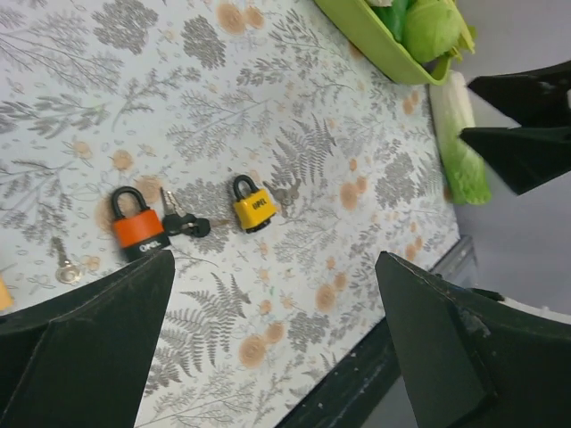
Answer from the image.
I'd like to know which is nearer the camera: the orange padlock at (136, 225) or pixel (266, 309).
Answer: The orange padlock at (136, 225)
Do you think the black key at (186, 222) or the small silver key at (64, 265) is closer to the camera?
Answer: The small silver key
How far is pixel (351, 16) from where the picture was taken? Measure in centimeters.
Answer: 53 centimeters
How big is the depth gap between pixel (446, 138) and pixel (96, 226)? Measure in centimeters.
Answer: 44 centimeters
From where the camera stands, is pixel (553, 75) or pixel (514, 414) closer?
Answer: Pixel (514, 414)
